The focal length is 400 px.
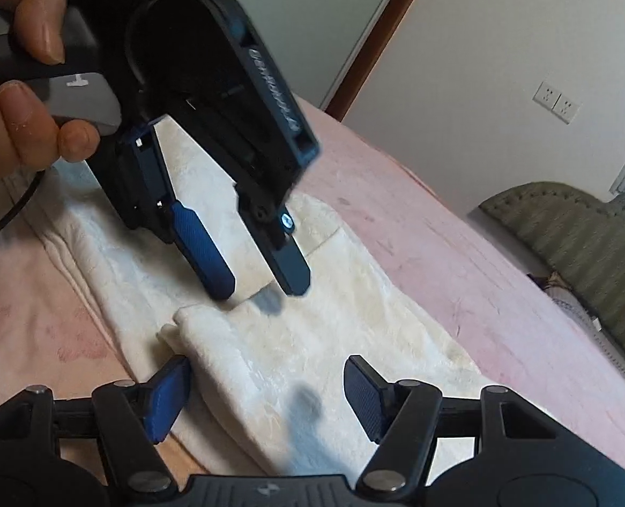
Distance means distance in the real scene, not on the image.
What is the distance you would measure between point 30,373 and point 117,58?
0.485 ft

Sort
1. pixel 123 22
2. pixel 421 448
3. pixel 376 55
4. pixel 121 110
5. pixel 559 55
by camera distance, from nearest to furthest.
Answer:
pixel 421 448
pixel 123 22
pixel 121 110
pixel 559 55
pixel 376 55

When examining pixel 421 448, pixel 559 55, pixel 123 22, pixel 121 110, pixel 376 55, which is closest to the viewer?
pixel 421 448

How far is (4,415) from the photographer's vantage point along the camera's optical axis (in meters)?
0.063

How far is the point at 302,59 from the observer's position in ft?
4.620

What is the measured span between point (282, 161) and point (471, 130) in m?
1.550

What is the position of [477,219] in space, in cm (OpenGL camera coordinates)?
(66.0, 14.1, -149.2)

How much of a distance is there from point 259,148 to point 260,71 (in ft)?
0.101

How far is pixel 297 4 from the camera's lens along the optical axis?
118.0 centimetres

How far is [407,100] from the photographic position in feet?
5.260

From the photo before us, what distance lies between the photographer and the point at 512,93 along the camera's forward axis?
1.359 metres

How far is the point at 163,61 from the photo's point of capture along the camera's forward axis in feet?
0.469

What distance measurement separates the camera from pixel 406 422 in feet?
0.250

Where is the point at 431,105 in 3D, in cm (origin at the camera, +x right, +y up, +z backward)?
(51.0, 62.3, -155.2)

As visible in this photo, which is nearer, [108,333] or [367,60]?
[108,333]

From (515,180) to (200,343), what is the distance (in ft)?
5.075

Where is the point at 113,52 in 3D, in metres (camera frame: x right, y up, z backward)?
(-0.084, 0.090, -0.142)

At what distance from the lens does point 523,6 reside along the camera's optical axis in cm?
124.9

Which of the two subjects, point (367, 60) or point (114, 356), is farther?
point (367, 60)

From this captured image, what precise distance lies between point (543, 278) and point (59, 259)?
4.768 ft

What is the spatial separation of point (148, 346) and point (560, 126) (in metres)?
1.609

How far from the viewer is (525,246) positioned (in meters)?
1.385

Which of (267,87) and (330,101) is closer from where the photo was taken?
(267,87)
